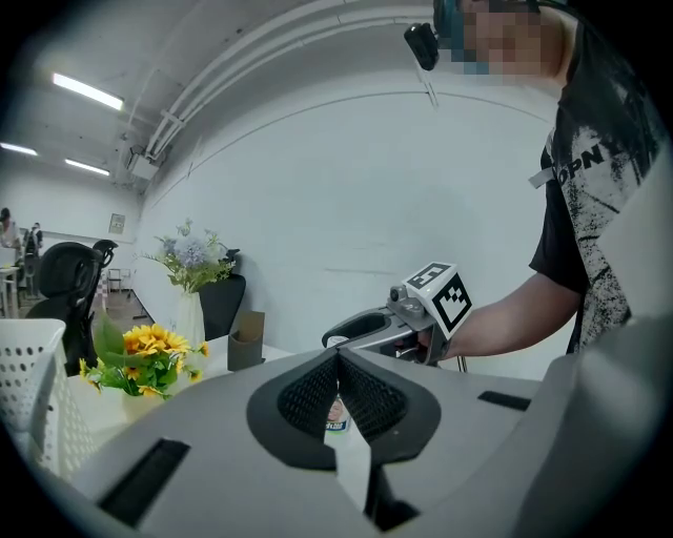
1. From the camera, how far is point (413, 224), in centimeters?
From where the picture was taken, point (413, 224) is about 61.2cm away.
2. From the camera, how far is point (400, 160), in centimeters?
From where the picture was taken, point (400, 160) is about 62.8cm away.
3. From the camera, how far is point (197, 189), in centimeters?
From where the picture was taken, point (197, 189) is about 122.3cm away.
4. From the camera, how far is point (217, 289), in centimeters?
From where the picture was taken, point (217, 289) is about 78.9cm away.
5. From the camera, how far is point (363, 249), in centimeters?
From where the picture was taken, point (363, 249) is about 67.8cm away.
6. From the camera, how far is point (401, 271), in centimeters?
From where the picture was taken, point (401, 271) is about 62.6cm away.
